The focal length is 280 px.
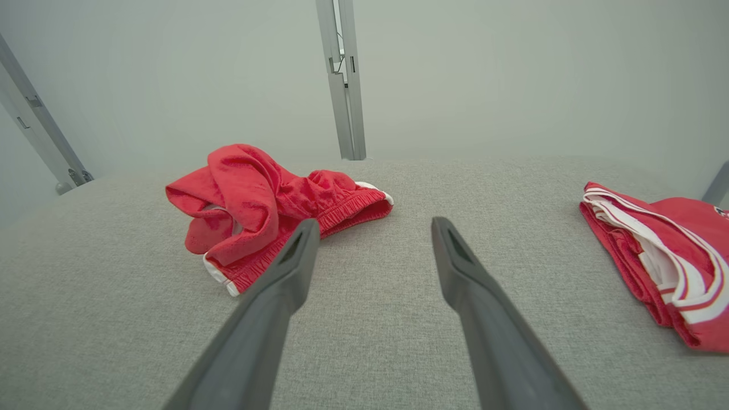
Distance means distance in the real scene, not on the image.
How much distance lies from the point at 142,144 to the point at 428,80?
2.987 feet

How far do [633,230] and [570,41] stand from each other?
542 millimetres

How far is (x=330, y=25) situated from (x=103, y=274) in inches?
24.78

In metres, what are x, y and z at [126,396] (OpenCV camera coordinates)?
(-0.177, 0.143, 0.200)

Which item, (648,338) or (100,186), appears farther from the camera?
(100,186)

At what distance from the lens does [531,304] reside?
227 millimetres

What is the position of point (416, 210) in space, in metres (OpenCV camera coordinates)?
(0.063, 0.007, 0.340)

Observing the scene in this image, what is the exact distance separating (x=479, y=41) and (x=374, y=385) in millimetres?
687

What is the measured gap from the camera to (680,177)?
70.7 cm

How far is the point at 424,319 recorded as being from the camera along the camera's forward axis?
22.6 cm

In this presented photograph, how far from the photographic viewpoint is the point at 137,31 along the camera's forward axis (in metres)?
0.701

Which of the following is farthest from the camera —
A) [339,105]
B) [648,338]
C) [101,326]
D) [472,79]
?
[339,105]

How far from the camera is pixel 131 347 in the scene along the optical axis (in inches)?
9.00

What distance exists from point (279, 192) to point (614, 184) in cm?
42.8

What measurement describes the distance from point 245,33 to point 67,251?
0.584 m

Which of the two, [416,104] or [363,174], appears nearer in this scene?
[363,174]

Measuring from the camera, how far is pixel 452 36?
2.021ft

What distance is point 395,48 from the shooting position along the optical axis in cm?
64.6

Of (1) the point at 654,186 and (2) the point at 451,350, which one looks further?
(1) the point at 654,186

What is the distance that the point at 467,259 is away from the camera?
8.7 centimetres

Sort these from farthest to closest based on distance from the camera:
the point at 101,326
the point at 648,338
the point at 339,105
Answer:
the point at 339,105
the point at 101,326
the point at 648,338

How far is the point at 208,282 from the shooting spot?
0.275 metres

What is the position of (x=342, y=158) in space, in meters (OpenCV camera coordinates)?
(-0.062, -0.134, 0.823)
